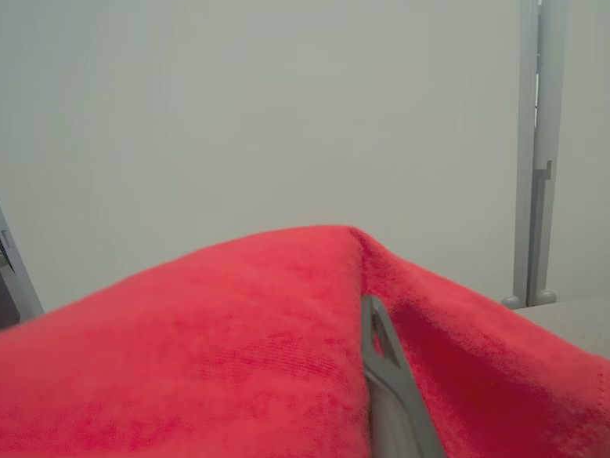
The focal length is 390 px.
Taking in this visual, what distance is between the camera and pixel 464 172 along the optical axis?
0.665m

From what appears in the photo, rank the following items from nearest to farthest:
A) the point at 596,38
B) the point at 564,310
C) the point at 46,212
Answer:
1. the point at 564,310
2. the point at 596,38
3. the point at 46,212

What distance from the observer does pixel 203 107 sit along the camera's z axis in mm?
660

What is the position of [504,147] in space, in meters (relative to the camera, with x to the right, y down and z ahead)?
(0.349, -0.144, 0.647)

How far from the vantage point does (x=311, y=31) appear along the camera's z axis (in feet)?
2.016

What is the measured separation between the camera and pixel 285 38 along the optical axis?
2.032ft

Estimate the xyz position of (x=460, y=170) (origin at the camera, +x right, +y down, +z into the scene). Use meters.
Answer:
(0.275, -0.104, 0.664)

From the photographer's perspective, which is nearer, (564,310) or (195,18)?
(564,310)

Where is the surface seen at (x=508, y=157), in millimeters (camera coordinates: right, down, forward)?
(359, -127, 651)

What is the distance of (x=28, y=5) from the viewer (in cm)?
62.4

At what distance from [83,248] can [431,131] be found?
667 mm

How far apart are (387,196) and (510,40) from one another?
0.320 m

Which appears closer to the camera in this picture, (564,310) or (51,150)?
(564,310)

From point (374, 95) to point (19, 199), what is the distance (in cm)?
65.3

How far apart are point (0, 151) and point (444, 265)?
813 millimetres

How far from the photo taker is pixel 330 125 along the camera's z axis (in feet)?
2.154

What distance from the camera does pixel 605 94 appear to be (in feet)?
1.989

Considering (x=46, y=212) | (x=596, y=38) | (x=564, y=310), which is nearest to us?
(x=564, y=310)

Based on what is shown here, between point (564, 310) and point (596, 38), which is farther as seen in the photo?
point (596, 38)

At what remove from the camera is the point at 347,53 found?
24.47 inches

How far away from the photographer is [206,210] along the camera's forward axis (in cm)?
71.7

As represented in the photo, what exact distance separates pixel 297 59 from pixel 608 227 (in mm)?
644

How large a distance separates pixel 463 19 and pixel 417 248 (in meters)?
0.387
